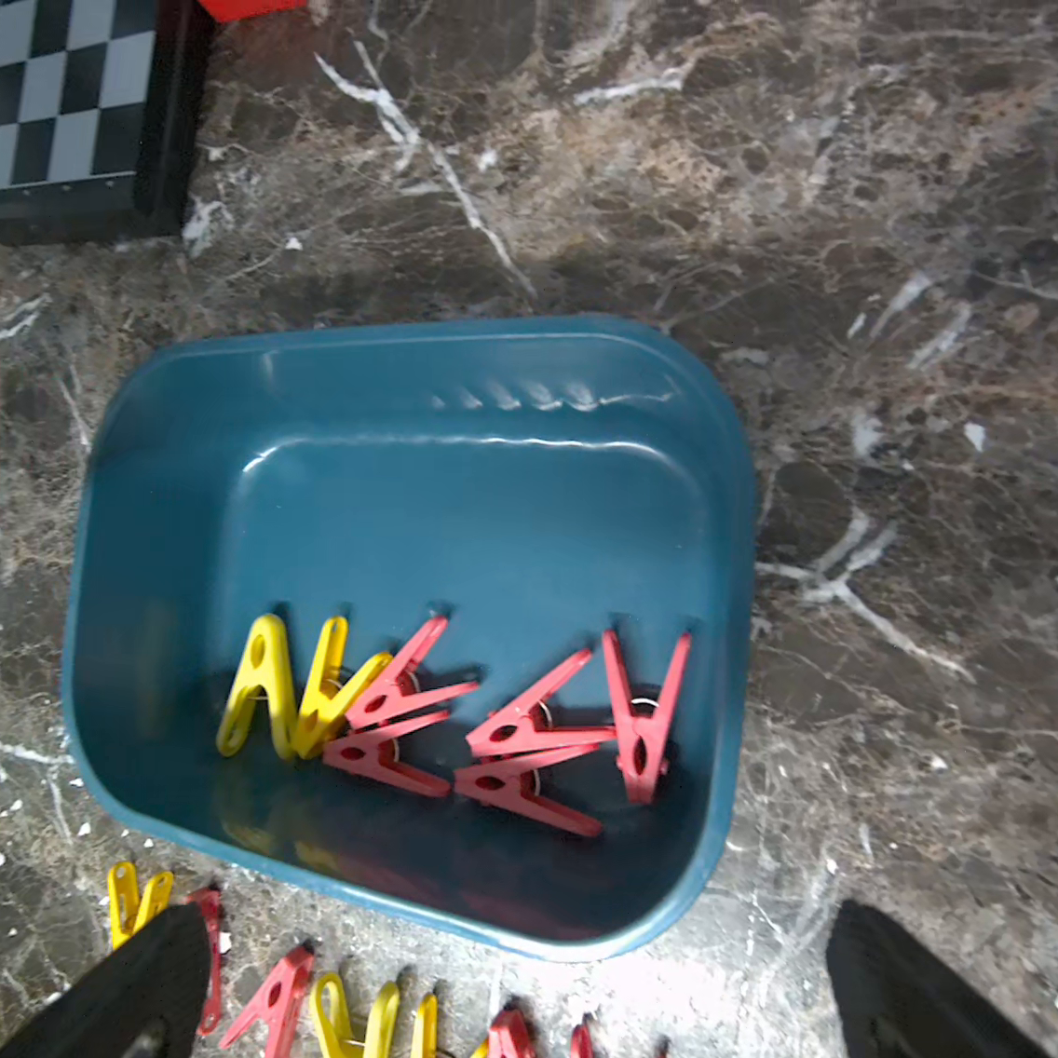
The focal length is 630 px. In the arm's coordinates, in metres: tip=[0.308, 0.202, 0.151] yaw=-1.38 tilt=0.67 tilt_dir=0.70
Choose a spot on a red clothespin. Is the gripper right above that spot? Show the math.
Red clothespin: pixel (644, 731)
Spot straight below the gripper: (651, 778)
Error right in the image ≈ -0.002 m
Error up in the image ≈ 0.014 m
Image right, in the arm's axes = (cos(yaw), sin(yaw)) = (cos(-1.38), sin(-1.38)) = (0.190, -0.982)
Image up, in the arm's axes = (-sin(yaw), cos(yaw)) = (0.982, 0.190)
Move = error right × image right + error up × image up = -0.002 × (0.190, -0.982) + 0.014 × (0.982, 0.190) = (0.013, 0.005) m
Goal = tip + move = (0.308, 0.202) + (0.013, 0.005) = (0.321, 0.207) m
Length of the move = √(0.013² + 0.005²) = 0.014 m
Lined up (within 0.02 m)? 0.014 < 0.02, so yes
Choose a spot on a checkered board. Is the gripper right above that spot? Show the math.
Checkered board: pixel (66, 83)
Spot straight below the gripper: (651, 778)
Error right in the image ≈ -0.286 m
Error up in the image ≈ 0.307 m
Image right, in the arm's axes = (cos(yaw), sin(yaw)) = (cos(-1.38), sin(-1.38)) = (0.190, -0.982)
Image up, in the arm's axes = (-sin(yaw), cos(yaw)) = (0.982, 0.190)
Move = error right × image right + error up × image up = -0.286 × (0.190, -0.982) + 0.307 × (0.982, 0.190) = (0.247, 0.339) m
Goal = tip + move = (0.308, 0.202) + (0.247, 0.339) = (0.555, 0.541) m
Length of the move = √(0.247² + 0.339²) = 0.419 m
Lined up (within 0.02 m)? 0.419 ≥ 0.02, so no
